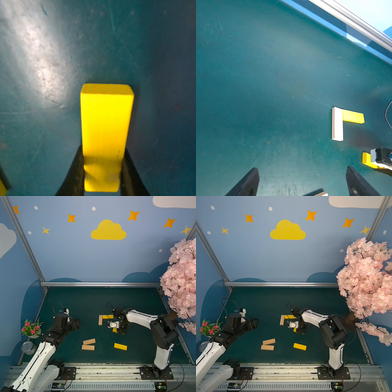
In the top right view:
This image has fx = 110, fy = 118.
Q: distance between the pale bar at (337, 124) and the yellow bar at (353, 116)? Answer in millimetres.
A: 72
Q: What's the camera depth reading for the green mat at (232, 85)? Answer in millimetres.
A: 246
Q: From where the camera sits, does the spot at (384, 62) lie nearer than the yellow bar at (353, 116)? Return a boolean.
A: false
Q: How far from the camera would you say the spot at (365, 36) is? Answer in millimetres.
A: 444
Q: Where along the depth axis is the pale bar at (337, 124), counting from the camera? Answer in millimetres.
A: 283
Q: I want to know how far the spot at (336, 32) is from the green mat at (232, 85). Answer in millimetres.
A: 425
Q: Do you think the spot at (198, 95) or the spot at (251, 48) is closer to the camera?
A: spot at (198, 95)
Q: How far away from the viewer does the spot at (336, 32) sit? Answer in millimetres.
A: 440
